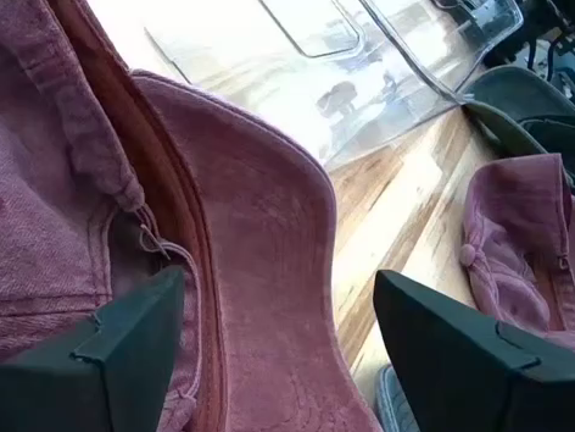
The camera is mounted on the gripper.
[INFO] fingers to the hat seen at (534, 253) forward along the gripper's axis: 24.1 centimeters
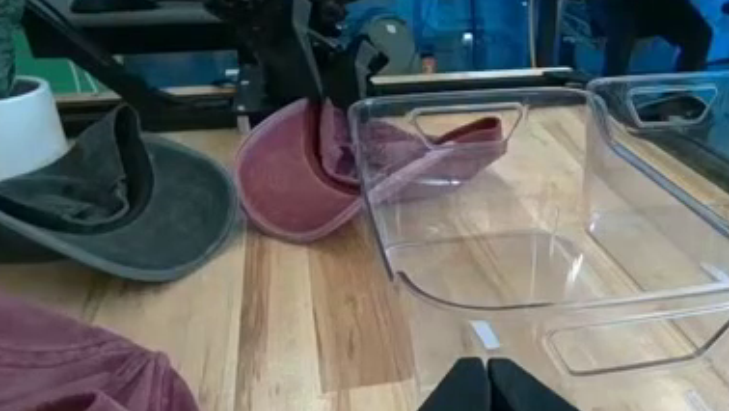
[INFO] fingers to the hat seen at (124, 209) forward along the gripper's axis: 35.9 centimeters
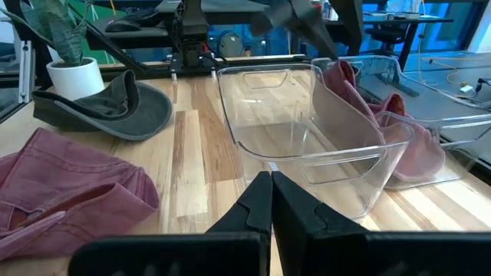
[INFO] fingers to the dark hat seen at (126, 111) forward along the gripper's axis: 35.8 centimeters
